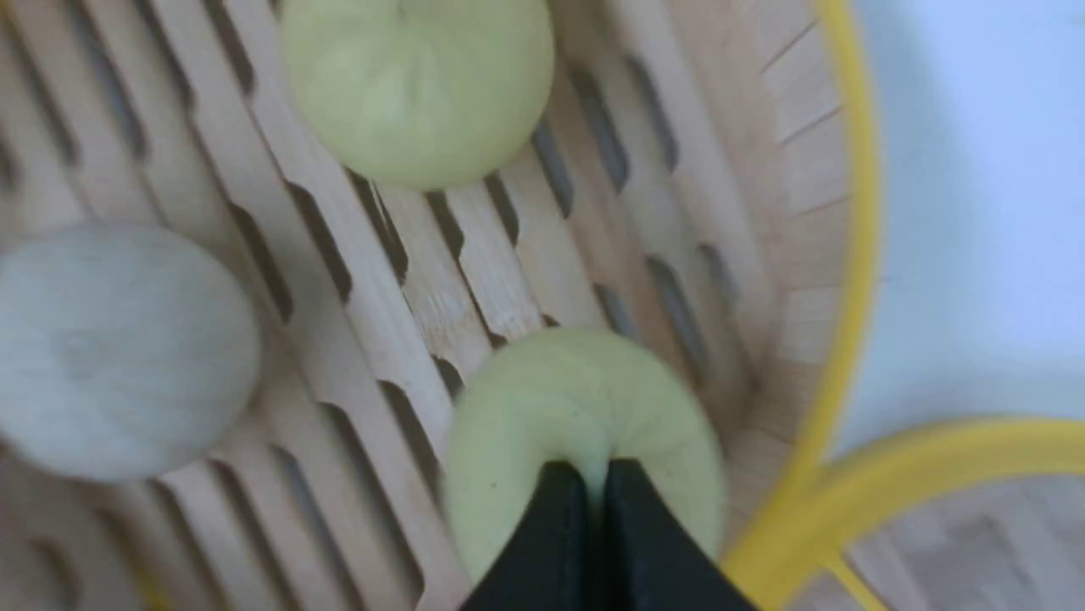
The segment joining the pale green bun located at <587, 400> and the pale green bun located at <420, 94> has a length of 7 centimeters.
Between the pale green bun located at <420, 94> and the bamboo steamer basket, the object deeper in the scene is the bamboo steamer basket.
